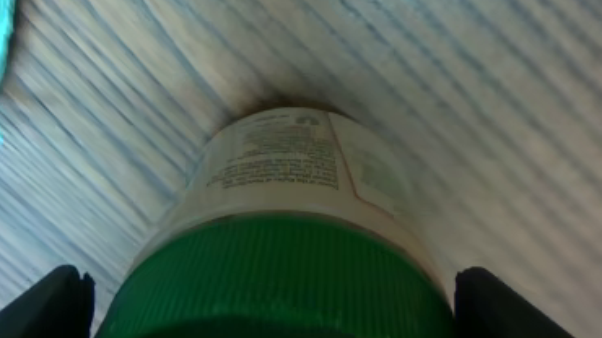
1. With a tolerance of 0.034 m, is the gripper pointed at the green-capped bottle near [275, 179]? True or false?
true
